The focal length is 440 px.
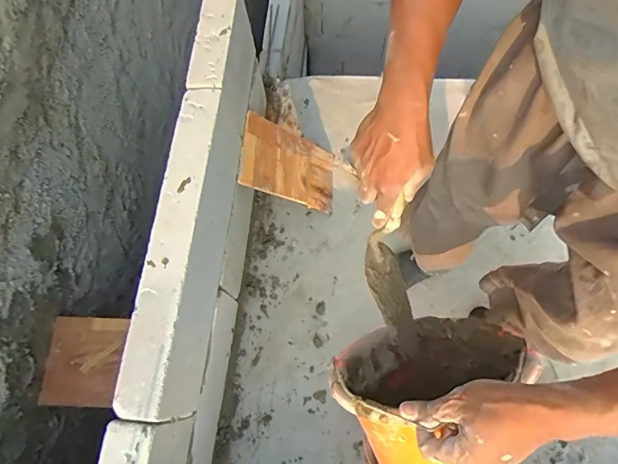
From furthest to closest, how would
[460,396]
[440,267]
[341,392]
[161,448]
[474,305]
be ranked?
[474,305], [440,267], [161,448], [341,392], [460,396]

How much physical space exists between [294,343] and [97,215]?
700 millimetres

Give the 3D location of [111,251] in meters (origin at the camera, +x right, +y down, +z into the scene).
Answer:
(-0.625, 0.063, 1.393)

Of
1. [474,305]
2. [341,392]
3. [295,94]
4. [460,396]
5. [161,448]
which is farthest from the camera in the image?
[295,94]

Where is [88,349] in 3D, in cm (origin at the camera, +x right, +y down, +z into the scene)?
(-55.0, 29.2, 110.0)

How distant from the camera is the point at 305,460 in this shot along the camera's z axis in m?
1.044

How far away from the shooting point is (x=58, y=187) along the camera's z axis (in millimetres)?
1102

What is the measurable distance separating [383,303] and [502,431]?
0.208 m

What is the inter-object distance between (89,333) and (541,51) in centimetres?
112.7

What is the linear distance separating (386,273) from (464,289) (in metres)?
0.679

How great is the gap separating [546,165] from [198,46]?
2.298ft

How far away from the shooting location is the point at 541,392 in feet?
1.217

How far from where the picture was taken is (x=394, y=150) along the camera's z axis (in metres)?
0.462

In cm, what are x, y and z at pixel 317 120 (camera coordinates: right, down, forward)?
(2.5, -34.1, 135.4)

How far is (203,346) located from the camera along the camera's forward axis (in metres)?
0.869

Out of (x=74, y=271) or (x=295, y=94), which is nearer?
(x=74, y=271)

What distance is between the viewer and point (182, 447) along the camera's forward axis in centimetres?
78.2

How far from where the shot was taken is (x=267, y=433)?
1.059 meters

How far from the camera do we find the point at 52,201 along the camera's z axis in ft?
3.554

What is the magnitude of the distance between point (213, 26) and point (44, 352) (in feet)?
2.778

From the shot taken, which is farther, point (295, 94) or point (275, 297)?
point (295, 94)

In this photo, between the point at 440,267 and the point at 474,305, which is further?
the point at 474,305

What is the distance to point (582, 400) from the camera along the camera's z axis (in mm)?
345
